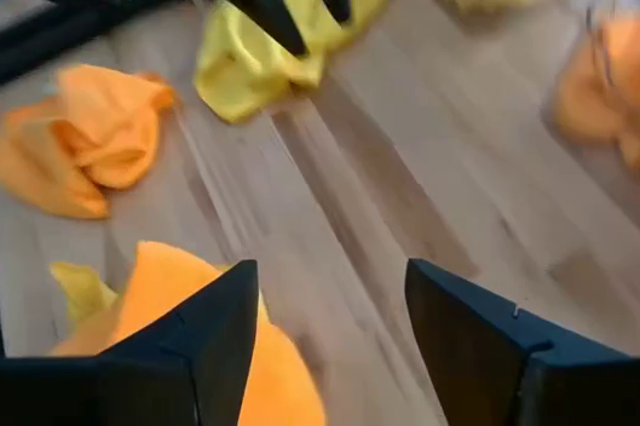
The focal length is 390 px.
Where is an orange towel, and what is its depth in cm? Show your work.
Position in the image: (76, 142)
Edges: (41, 208), (115, 71)
Size in the image = √((115 − 41)² + (208 − 71)²) = 156 px
Actual size ≈ 15.8 cm
Distance = focal length × actual size ÷ size in the image = 390 × 15.8 ÷ 156 = 39.5 cm
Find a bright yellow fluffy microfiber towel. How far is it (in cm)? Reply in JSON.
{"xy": [248, 69], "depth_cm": 38.3}
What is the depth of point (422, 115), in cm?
37.8
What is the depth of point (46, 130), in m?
0.354
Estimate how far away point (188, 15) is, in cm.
48.1
